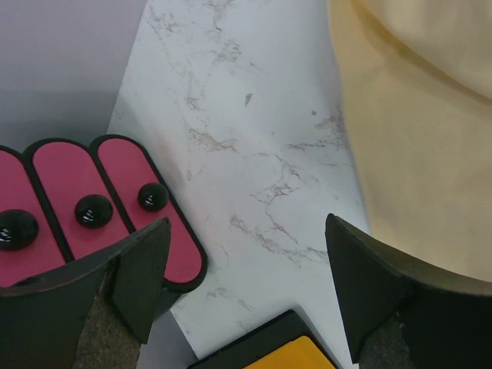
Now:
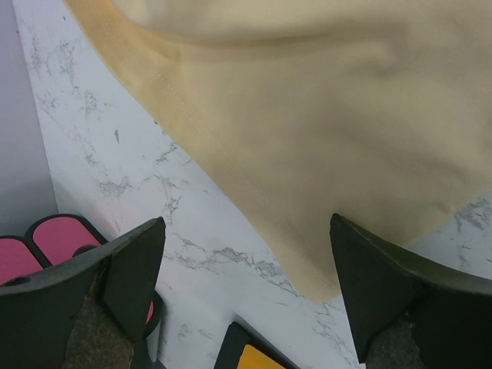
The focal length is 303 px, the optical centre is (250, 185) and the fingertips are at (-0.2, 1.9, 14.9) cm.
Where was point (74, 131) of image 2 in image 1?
[185, 66]
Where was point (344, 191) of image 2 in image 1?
out of view
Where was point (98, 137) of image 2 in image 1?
[219, 89]
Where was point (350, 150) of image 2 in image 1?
out of view
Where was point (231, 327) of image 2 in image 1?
[288, 313]
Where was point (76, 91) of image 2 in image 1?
[216, 32]
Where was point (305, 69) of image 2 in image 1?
out of view
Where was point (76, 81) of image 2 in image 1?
[223, 23]
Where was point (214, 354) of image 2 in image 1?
[247, 324]
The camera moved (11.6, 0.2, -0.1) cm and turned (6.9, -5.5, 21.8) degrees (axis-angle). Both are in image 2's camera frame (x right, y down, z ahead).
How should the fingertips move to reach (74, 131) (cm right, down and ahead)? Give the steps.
Match in image 1: (185, 66)
Lens distortion: small
With the camera's turn undone = (185, 66) rotated by (-6.9, 5.5, -21.8) degrees = (185, 133)
Disparity in x = 185 − 74 = 111 px
Pixels from centre = 185 − 250 = -65 px
Depth = (focal length × move right − pixels from centre × move ahead) ÷ disparity = (303 × 11.6 − (-65) × (-0.1)) ÷ 111 = (3514.8 − 6.5) ÷ 111 = 3508.3 ÷ 111 = 31.6 cm
Right of the camera ≈ -18.7 cm
Down from the camera ≈ -5.8 cm
Offset = (right, down, depth) − fingertips = (-18.7, -5.8, 31.6) − (-0.2, 1.9, 14.9) = (-18.5, -7.7, 16.7) cm
Between the fingers? no
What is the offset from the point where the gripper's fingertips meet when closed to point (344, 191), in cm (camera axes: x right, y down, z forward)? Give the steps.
Match in image 1: out of view, so can't triangulate
Depth ≈ 14.4 cm
Right of the camera = (x − centre x) × depth ÷ focal length = (344 − 250) × 14.4 ÷ 303 = 4.5 cm
Down from the camera = (y − centre y) × depth ÷ focal length = (191 − 185) × 14.4 ÷ 303 = 0.3 cm
Offset = (right, down, depth) − fingertips = (4.5, 0.3, 14.4) − (-0.2, 1.9, 14.9) = (4.7, -1.6, -0.5) cm
Between the fingers? maybe
